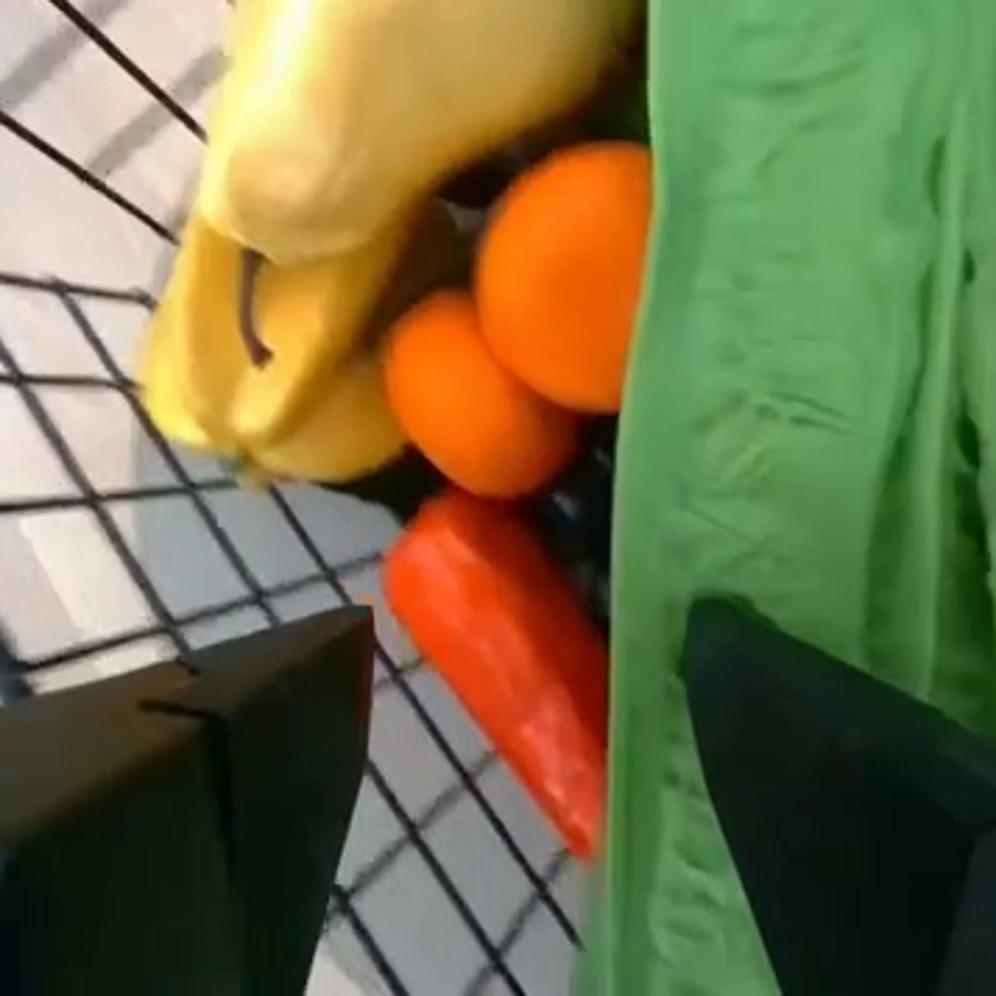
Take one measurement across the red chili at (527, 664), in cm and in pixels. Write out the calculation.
True span: about 3.4 cm
Edge pixels: (470, 709), (589, 617)
Span in pixels = sqrt((589 - 470)^2 + (709 - 617)^2) = 150 px
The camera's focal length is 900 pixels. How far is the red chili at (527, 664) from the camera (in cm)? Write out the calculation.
Distance = focal length * true span / span in pixels = 900 * 3.4 / 150 = 20.4 cm
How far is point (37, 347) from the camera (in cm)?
27.7
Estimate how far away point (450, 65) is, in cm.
13.9
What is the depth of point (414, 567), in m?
0.20
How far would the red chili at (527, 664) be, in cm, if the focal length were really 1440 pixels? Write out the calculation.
Distance = focal length * true span / span in pixels = 1440 * 3.4 / 150 = 32.6 cm
